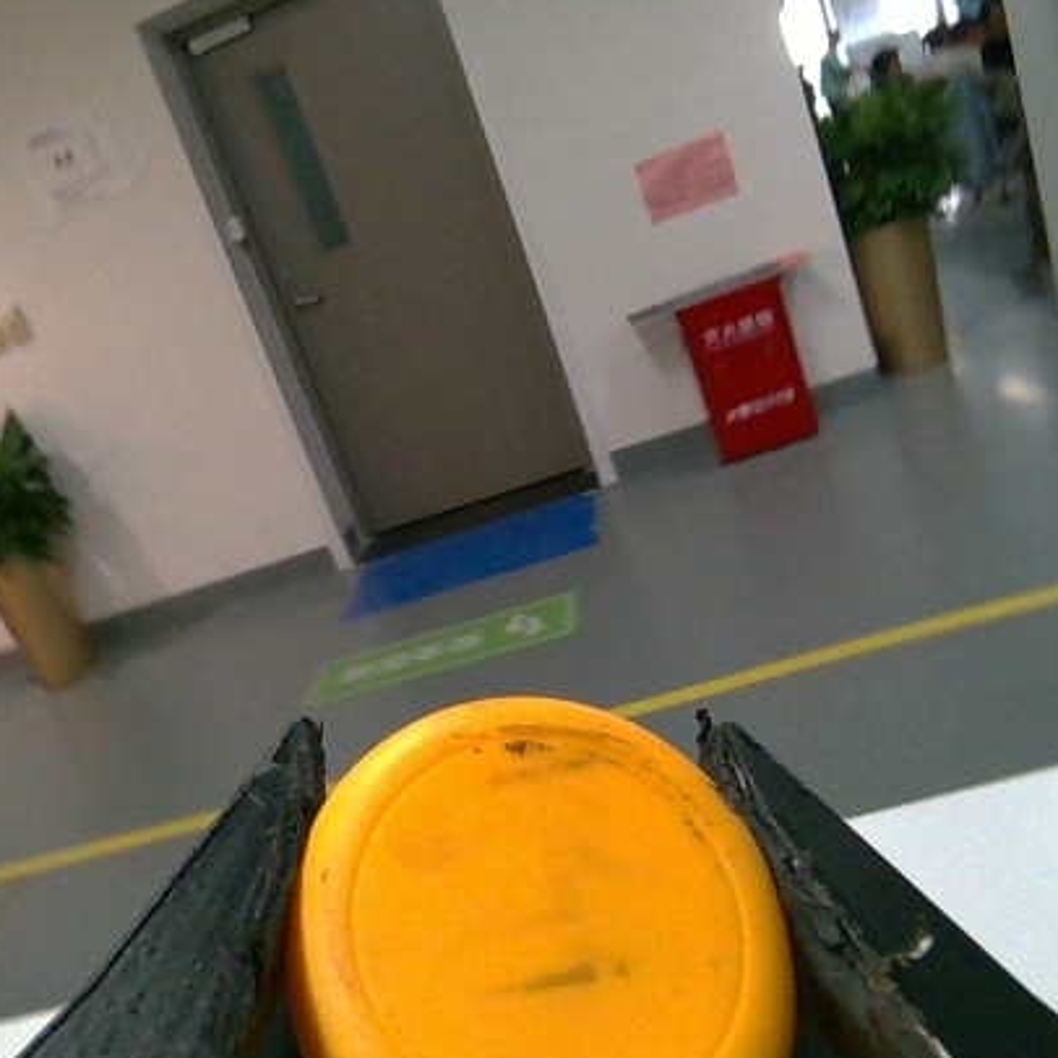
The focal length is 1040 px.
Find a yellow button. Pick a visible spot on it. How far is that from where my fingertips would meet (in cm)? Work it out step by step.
Where the fingertips would meet: pixel (484, 757), depth ≈ 10.0 cm
Yellow button: pixel (543, 944), depth ≈ 7.2 cm
Forward = object depth − fingertip depth = 7.2 − 10.0 = -2.8 cm
Right of the fingertips ≈ 0.2 cm
Down from the fingertips ≈ 0.7 cm
Straight-line distance = √(forward² + right² + down²) = √((-2.8)² + 0.2² + 0.7²) = 2.9 cm
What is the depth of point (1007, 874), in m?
0.417
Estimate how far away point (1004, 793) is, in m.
0.460
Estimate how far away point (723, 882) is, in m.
0.076
